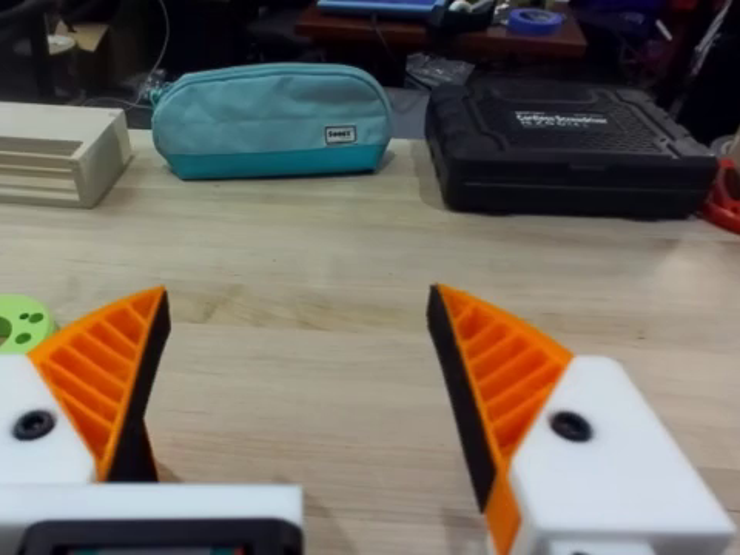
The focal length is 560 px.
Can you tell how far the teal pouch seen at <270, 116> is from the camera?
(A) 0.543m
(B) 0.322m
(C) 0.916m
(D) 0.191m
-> A
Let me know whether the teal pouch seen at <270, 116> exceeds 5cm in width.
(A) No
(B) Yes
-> B
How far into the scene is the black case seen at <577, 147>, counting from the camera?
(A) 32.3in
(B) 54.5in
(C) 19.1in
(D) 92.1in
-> C
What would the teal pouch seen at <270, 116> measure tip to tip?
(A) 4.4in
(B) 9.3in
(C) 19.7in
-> B
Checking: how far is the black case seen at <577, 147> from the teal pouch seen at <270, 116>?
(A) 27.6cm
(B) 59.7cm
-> A
